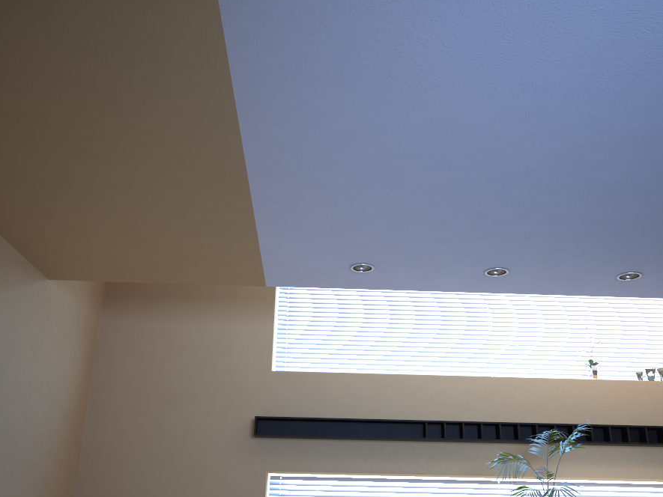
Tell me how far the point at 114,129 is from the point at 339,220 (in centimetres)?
179

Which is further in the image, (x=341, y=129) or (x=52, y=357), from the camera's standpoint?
(x=52, y=357)

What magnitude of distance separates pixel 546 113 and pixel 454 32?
0.88 meters

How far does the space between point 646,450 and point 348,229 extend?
4983mm

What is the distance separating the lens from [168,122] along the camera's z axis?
3.80 meters

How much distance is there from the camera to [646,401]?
7844mm

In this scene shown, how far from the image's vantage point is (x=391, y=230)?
514 centimetres

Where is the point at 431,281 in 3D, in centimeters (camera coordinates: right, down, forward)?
(94, 31, 623)

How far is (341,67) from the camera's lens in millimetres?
3312

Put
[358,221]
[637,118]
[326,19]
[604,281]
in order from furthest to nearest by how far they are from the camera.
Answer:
[604,281] → [358,221] → [637,118] → [326,19]

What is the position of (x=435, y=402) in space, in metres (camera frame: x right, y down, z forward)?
(1.22, 1.81, 7.74)

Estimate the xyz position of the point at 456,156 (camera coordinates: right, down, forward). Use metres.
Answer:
(0.77, -0.56, 4.09)

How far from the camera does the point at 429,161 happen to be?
415 centimetres

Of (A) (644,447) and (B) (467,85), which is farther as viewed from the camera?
(A) (644,447)

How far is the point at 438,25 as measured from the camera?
3.02m

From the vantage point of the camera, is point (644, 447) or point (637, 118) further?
point (644, 447)

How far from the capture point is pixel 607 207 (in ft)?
15.4

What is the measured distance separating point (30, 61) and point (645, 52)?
9.75ft

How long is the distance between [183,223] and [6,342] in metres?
1.91

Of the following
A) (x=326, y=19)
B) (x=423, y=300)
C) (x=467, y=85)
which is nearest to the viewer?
(x=326, y=19)

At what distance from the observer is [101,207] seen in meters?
4.86

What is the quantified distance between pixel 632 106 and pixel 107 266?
4.47m

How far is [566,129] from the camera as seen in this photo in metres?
3.79
